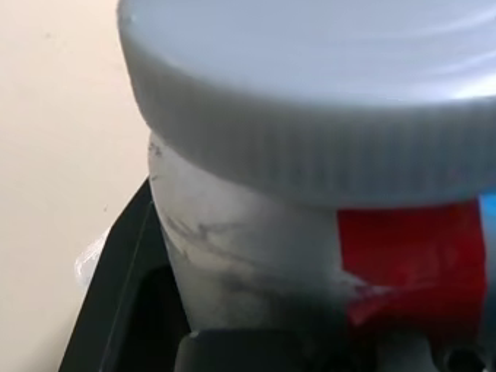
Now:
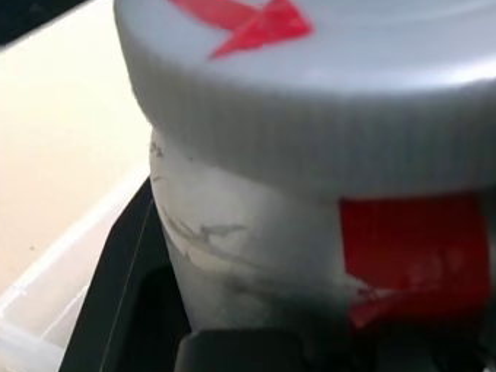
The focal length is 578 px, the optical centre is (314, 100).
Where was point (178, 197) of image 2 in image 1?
on the gripper
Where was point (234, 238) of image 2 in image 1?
moved
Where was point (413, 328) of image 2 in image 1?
on the gripper
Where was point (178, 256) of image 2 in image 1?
on the gripper
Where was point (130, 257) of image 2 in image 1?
on the gripper
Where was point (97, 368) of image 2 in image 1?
on the gripper
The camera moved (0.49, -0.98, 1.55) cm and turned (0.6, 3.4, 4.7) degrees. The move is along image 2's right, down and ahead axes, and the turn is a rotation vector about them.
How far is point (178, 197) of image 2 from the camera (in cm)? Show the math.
Match in image 1: it moves with the camera, so can't triangulate
Estimated depth ≈ 7.0 cm
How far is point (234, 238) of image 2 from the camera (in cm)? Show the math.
Match in image 1: it moved, so can't triangulate
Estimated depth ≈ 6.6 cm
